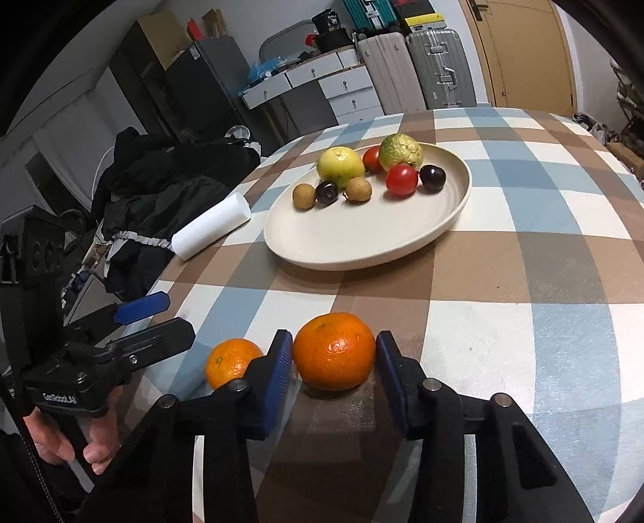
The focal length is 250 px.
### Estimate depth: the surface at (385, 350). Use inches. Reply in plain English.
Around 4.1 inches.

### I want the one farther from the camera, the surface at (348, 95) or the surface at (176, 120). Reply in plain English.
The surface at (176, 120) is more distant.

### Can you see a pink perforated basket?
Nope

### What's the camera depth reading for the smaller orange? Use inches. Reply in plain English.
Approximately 5.0 inches.

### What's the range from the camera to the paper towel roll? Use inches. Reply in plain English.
Roughly 11.8 inches from the viewpoint.

